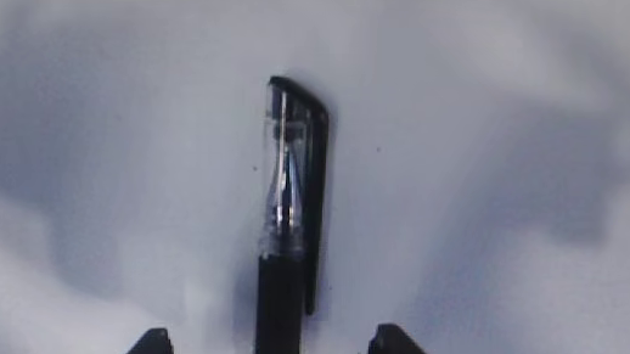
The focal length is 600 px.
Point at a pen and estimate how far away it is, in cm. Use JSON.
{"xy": [281, 291], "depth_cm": 12.9}
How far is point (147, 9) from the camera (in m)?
0.13
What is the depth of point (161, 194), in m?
0.14
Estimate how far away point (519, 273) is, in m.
0.13
